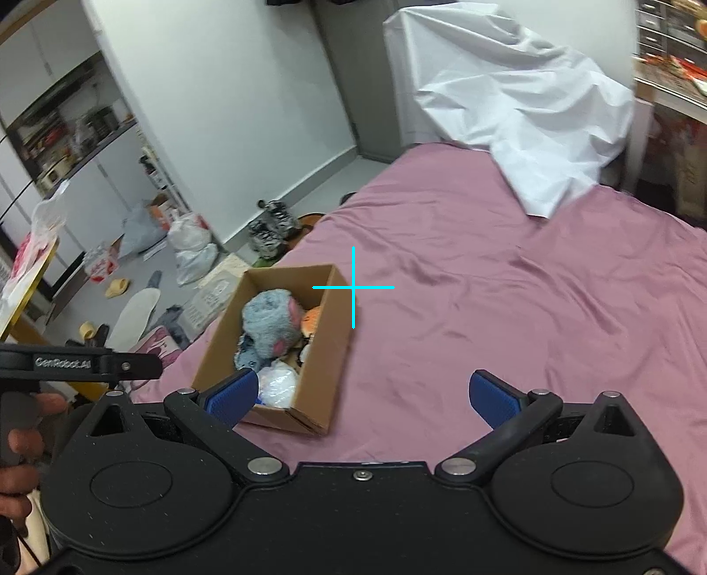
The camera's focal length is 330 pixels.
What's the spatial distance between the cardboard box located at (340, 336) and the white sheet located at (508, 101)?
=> 0.678 meters
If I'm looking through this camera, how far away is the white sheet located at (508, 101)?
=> 0.644 meters
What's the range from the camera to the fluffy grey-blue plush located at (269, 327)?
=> 0.414 meters
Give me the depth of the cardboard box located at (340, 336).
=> 0.403 meters
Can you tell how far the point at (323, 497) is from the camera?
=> 0.049 meters
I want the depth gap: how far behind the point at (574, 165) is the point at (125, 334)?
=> 0.760 meters
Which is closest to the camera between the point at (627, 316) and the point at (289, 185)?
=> the point at (627, 316)
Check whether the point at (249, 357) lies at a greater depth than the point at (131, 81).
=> no
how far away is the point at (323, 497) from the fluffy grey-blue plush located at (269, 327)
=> 0.382 meters
